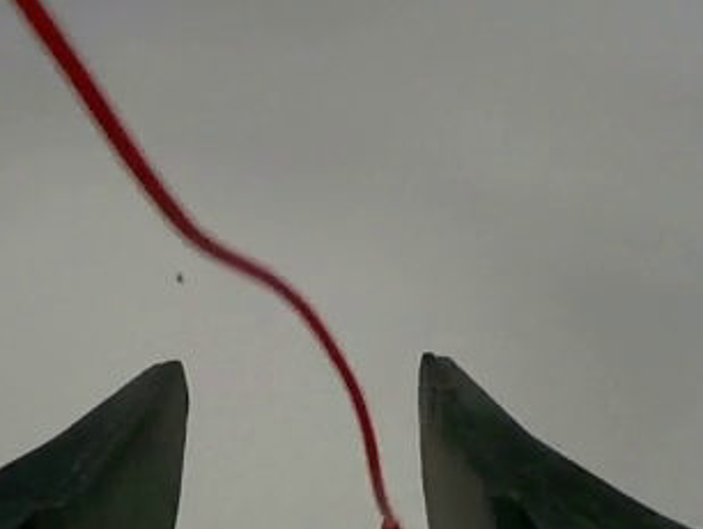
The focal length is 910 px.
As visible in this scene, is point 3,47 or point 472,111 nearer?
point 472,111

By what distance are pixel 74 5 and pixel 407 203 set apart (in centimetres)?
32.7

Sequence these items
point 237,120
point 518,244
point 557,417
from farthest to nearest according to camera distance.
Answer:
point 237,120 > point 518,244 > point 557,417

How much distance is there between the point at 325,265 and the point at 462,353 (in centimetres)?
7.9

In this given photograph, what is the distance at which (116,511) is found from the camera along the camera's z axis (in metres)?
0.099

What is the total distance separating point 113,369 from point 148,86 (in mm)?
171

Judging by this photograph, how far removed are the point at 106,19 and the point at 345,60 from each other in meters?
0.202

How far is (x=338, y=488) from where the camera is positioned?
0.333m

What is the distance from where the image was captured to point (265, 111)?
0.446 metres

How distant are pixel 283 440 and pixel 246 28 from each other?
235mm

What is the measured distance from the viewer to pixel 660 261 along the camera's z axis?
30.9 cm

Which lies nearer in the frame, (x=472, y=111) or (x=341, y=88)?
(x=472, y=111)

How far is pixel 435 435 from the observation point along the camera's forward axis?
0.128 m

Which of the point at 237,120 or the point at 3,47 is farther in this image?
the point at 3,47

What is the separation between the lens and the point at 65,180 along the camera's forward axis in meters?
0.505

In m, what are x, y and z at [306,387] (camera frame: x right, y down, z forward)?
(-0.018, 0.049, 0.360)

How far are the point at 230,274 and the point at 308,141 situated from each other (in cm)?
7.1

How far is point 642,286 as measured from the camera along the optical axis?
0.308 m

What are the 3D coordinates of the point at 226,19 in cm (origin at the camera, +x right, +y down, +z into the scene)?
(-6.9, -13.4, 49.4)

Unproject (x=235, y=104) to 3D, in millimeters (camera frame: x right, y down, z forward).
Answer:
(-59, -81, 459)

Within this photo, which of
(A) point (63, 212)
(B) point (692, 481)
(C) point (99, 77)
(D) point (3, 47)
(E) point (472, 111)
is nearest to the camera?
(B) point (692, 481)

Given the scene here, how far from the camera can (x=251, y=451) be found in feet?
1.179

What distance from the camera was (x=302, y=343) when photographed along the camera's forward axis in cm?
37.0
